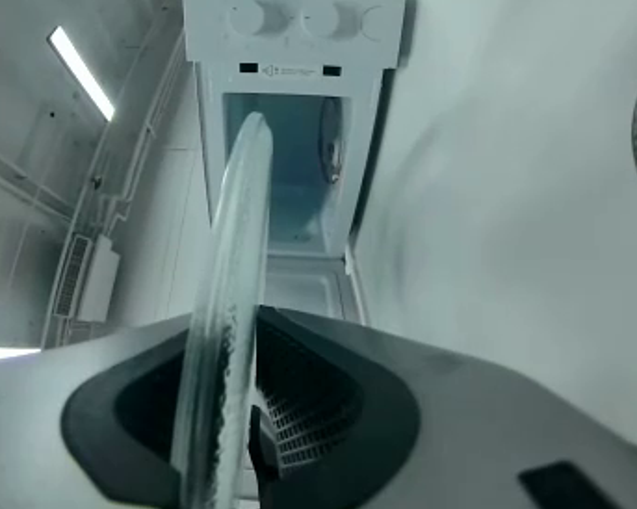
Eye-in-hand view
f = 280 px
If you measured from the camera, would the surface at column 77, row 277 or the plate at column 225, row 324 be closer?
The plate at column 225, row 324.
Which sits closer to the camera, the surface at column 472, row 145 or the microwave at column 290, row 73, in this frame?
The surface at column 472, row 145.
Next, the distance between the microwave at column 290, row 73 and the surface at column 77, row 277. Answer in centimetres.
327.4 cm.
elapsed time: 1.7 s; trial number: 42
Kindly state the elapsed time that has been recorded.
The recorded elapsed time is 1.7 s.
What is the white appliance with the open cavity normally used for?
Heating food
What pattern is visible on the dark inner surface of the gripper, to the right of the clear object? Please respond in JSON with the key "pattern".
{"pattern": "grid"}
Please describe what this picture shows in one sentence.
A gripper holds a clear, disc-like object edge-on in front of a white microwave with an open cavity, beside a pale, smooth surface.
